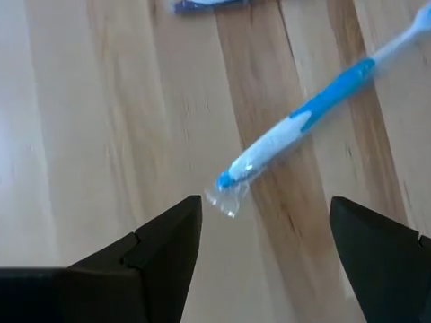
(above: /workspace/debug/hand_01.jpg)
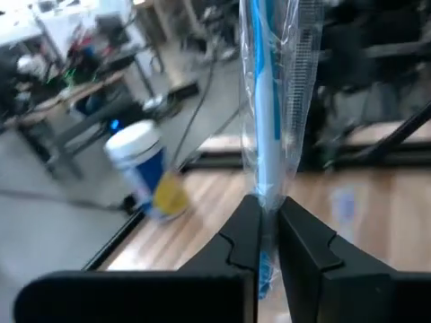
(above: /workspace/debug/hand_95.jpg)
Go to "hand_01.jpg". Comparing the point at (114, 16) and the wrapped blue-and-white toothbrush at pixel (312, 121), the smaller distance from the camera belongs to the wrapped blue-and-white toothbrush at pixel (312, 121).
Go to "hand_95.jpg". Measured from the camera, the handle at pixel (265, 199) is 9.8 cm away.
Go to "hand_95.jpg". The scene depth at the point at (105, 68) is 402.3 cm.
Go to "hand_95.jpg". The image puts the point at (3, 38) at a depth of 362.0 cm.
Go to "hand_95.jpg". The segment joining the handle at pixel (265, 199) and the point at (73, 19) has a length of 455.7 cm.
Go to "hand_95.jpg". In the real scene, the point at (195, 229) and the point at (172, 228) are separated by 6.2 cm, point to point.
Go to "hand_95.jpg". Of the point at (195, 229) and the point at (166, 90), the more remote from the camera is the point at (166, 90).
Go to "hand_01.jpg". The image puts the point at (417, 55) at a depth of 16.6 cm.
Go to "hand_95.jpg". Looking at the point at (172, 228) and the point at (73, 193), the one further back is the point at (73, 193).
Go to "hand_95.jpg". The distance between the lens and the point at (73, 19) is 386.2 cm.
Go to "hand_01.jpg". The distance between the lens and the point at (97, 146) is 20.2 cm.
